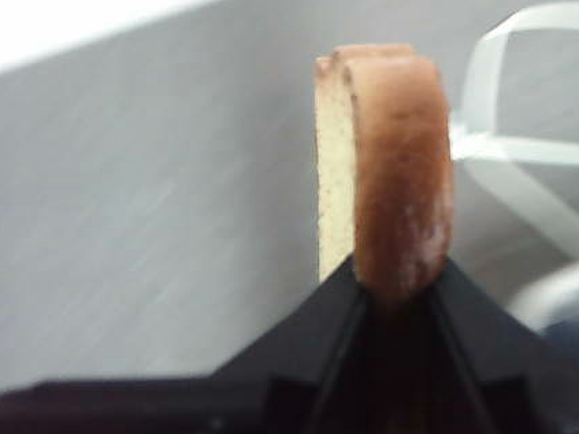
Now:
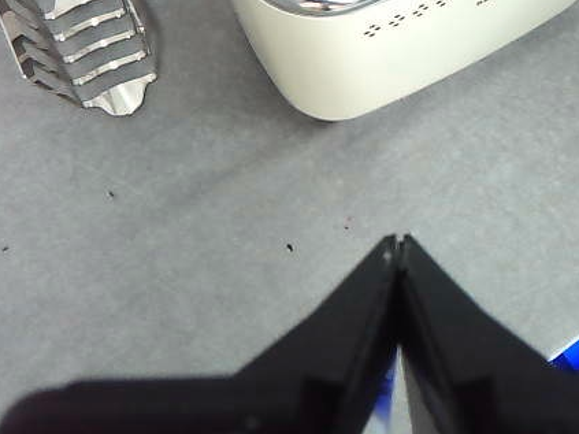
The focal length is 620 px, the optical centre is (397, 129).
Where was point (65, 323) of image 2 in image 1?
out of view
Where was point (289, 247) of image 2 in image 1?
out of view
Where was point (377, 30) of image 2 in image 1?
out of view
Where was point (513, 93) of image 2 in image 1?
out of view
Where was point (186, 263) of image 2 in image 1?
out of view
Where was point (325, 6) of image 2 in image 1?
out of view
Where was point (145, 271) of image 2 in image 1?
out of view
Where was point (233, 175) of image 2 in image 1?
out of view
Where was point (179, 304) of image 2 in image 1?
out of view
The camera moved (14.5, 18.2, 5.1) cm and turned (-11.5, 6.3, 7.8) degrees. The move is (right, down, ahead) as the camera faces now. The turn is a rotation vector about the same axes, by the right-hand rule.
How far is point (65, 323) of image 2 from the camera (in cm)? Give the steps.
Same point in image 1: out of view, so can't triangulate
Estimated depth ≈ 39.3 cm
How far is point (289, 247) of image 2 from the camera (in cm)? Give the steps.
Same point in image 1: out of view, so can't triangulate
Estimated depth ≈ 41.5 cm
